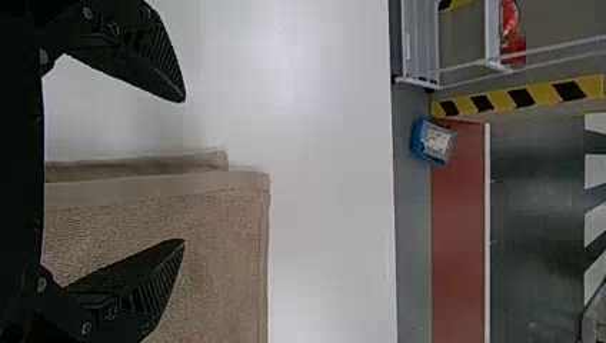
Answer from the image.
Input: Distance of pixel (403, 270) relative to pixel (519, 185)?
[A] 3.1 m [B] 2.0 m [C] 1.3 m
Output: B
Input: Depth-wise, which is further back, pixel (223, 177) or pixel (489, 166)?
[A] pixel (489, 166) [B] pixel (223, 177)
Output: A
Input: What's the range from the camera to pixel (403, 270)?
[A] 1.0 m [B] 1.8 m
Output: B
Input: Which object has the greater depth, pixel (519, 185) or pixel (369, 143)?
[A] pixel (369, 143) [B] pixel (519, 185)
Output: B
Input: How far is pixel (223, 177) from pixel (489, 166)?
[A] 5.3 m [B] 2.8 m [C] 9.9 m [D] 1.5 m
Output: B
